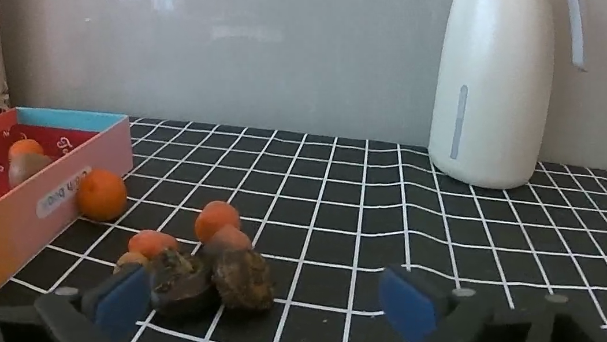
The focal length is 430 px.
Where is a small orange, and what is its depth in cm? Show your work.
Location: (101, 194)
Endpoints: (95, 219), (108, 170)
Size in the image = √((108 - 95)² + (219 - 170)²) = 51 px
Physical size ≈ 4.2 cm
Depth = focal length · physical size / size in the image = 430 · 4.2 / 51 = 35.4 cm
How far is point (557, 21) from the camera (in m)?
0.434
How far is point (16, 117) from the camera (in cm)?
45.5
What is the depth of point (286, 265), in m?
0.307
